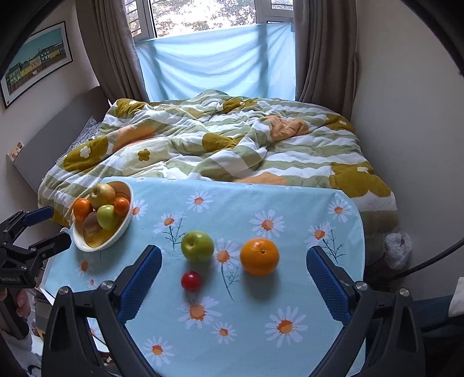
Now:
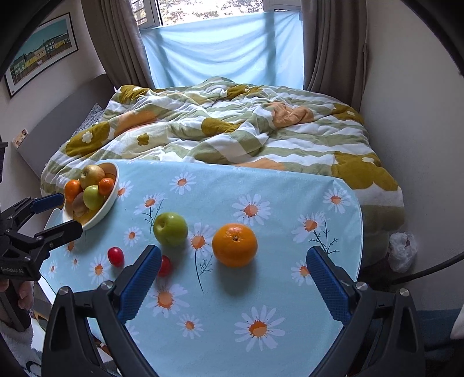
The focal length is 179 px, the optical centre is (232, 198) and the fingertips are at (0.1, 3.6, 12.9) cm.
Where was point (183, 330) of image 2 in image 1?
[218, 337]
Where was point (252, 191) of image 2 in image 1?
[266, 207]
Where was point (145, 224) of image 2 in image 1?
[167, 242]
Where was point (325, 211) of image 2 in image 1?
[330, 221]
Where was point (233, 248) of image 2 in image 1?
[261, 260]
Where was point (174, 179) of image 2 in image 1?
[190, 198]
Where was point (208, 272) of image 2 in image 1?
[236, 283]
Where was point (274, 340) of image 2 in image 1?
[299, 334]
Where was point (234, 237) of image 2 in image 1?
[261, 250]
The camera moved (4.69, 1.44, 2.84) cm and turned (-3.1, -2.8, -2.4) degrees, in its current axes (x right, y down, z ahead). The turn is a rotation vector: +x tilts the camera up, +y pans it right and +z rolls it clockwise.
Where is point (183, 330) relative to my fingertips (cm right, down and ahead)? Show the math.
In image 1: (218, 337)
Lens distortion: too large to triangulate
Depth by eye: about 18.5 cm
Right of the camera: about -6.5 cm
Down from the camera: about 17.7 cm
Offset = (right, down, depth) - fingertips = (-6.5, 17.7, 18.5) - (0.1, 3.6, 12.9) = (-6.6, 14.1, 5.6) cm
Between the fingers? no
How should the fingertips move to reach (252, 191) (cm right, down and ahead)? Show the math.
In image 1: (266, 207)
Lens distortion: small
With the camera's turn undone = (266, 207) rotated by (3.1, 2.8, 2.4) degrees = (275, 199)
Disparity in x = 275 - 252 = 23 px
Pixels from centre = 275 - 232 = 43 px
Depth = (focal length * move right - pixels from centre * move ahead) / disparity = (179 * 4.69 - 43 * 2.84) / 23 = (839.51 - 122.12) / 23 = 717.39 / 23 = 31.2 cm
Right of the camera = (x - centre x) * depth / focal length = (252 - 232) * 31.2 / 179 = 3.5 cm
Down from the camera = (y - centre y) * depth / focal length = (191 - 198) * 31.2 / 179 = -1.2 cm
Offset = (right, down, depth) - fingertips = (3.5, -1.2, 31.2) - (0.1, 3.6, 12.9) = (3.4, -4.8, 18.3) cm
Between the fingers? no
